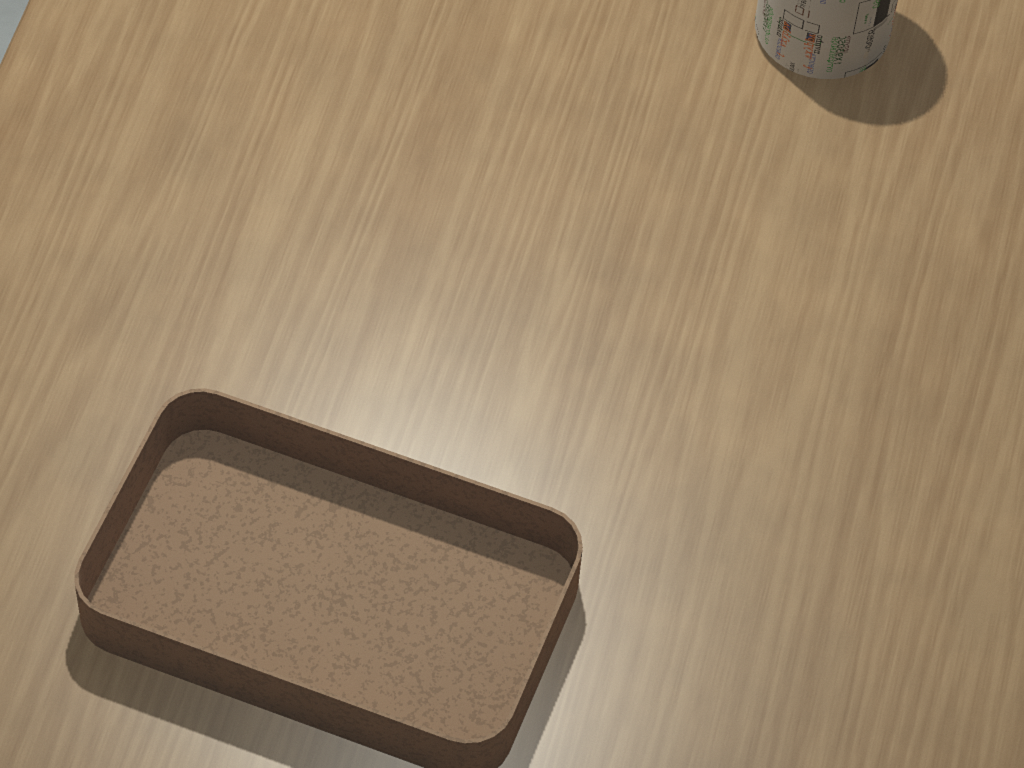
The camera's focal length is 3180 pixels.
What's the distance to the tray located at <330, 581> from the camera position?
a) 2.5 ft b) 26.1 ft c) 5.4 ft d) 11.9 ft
c)

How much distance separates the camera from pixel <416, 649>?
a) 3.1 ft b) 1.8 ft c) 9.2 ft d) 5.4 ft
d)

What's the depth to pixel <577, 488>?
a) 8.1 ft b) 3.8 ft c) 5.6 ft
c)

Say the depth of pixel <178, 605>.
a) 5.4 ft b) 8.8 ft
a)

